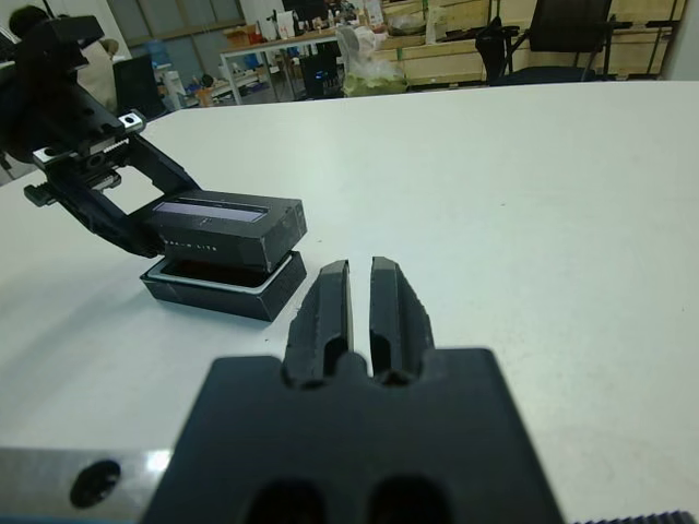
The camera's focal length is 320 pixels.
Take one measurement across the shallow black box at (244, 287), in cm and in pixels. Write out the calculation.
True size ≈ 11.0 cm
Edges: (150, 292), (299, 285)
Size in the image = √((299 - 150)² + (292 - 285)²) = 149 px
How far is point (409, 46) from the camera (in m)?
2.255
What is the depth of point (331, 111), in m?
0.598
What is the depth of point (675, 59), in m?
1.710
